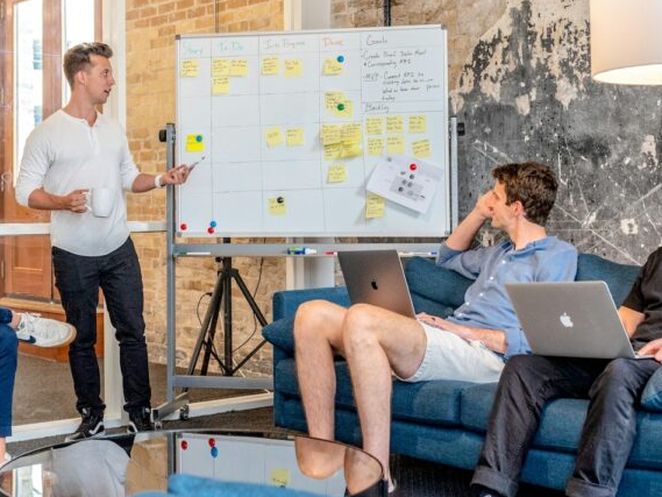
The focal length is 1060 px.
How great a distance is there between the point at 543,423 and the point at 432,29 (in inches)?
84.0

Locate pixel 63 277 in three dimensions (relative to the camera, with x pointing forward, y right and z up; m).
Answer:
(4.55, -1.16, -0.13)

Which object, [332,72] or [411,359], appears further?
[332,72]

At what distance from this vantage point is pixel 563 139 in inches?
182

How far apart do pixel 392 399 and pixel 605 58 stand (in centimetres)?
134

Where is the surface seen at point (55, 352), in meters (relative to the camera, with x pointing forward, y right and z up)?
(4.99, -1.31, -0.49)

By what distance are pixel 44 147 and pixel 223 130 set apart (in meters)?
0.84

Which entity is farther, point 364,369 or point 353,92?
point 353,92

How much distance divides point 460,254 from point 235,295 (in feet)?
6.04

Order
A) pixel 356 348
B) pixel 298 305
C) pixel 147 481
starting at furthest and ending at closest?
pixel 298 305 > pixel 356 348 > pixel 147 481

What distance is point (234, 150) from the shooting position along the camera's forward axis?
4906mm

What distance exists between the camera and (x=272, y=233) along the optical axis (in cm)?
488

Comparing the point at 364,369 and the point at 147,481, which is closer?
the point at 147,481

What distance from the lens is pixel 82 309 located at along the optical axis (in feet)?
15.0

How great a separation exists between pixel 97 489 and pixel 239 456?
0.44 m

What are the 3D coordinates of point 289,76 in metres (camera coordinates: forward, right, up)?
(4.89, -0.19, 0.79)

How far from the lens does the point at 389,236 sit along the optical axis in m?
4.87

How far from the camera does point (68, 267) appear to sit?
4540 millimetres

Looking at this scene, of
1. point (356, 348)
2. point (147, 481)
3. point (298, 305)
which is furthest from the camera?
point (298, 305)

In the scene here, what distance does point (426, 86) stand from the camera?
189 inches

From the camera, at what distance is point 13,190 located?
15.5ft

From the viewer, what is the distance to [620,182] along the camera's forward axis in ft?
14.6

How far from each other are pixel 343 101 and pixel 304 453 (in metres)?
2.43
